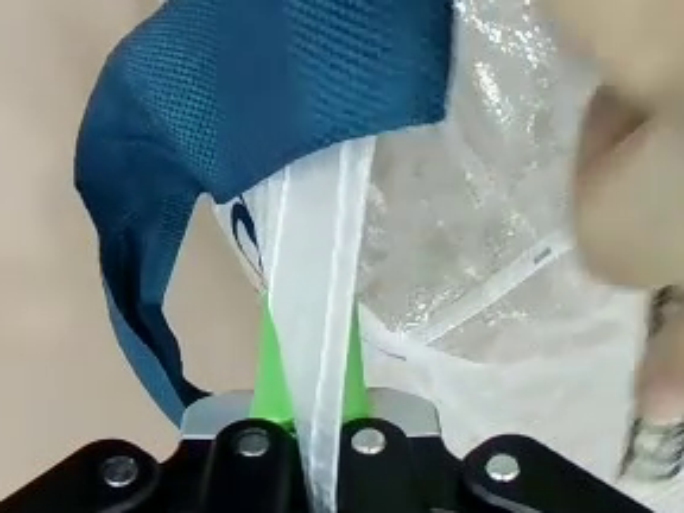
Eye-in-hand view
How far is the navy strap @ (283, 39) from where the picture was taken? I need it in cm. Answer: 11.1 cm
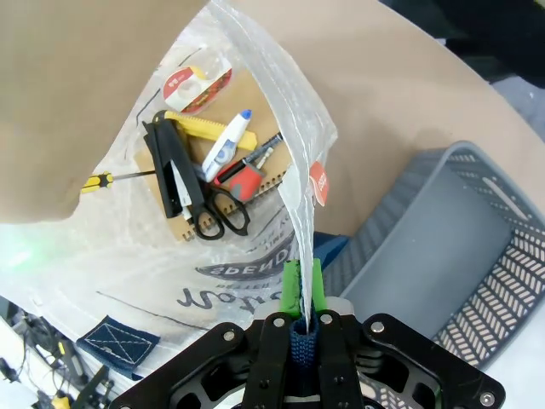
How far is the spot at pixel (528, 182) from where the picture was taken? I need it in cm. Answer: 34.7 cm
